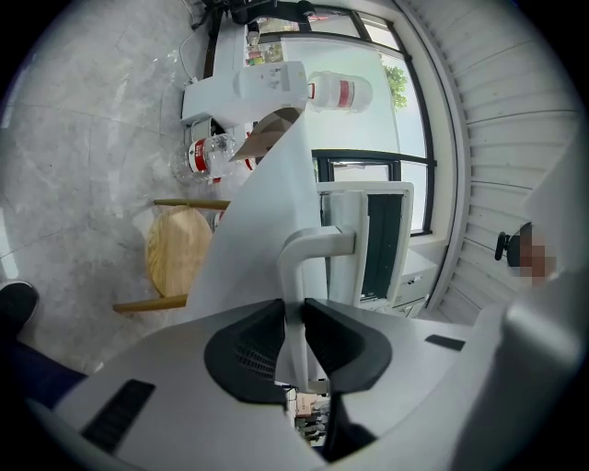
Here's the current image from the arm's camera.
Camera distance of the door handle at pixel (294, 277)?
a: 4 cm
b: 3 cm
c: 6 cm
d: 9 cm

d: 9 cm

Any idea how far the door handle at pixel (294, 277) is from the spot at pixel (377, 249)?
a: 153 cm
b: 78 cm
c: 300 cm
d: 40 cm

d: 40 cm

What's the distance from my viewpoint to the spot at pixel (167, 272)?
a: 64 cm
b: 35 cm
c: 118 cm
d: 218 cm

b: 35 cm

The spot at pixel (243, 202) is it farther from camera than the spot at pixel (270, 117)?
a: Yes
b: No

b: No

